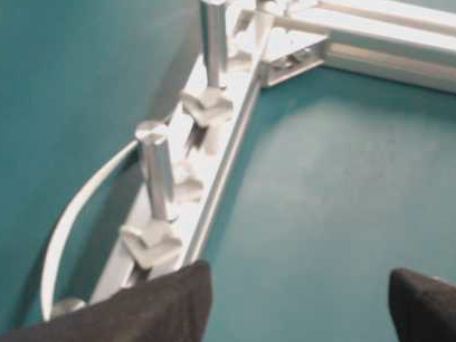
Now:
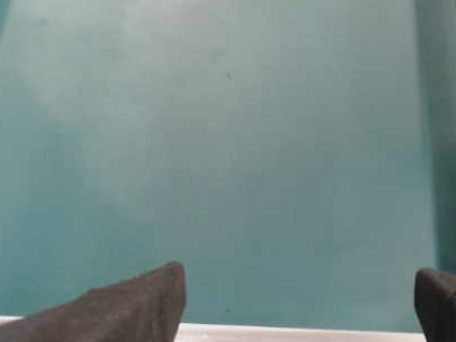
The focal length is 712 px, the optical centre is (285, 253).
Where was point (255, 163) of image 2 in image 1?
out of view
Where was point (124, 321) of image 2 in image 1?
on the gripper
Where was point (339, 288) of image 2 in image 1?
out of view
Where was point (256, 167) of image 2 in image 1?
out of view
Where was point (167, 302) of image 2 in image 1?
on the gripper
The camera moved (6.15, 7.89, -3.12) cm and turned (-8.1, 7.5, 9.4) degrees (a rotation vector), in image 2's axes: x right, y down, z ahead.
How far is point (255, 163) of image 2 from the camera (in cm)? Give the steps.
Match in image 1: out of view, so can't triangulate
Depth by eye ≈ 33.2 cm
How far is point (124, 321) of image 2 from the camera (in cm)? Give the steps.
Match in image 1: it moves with the camera, so can't triangulate
Depth by eye ≈ 12.1 cm
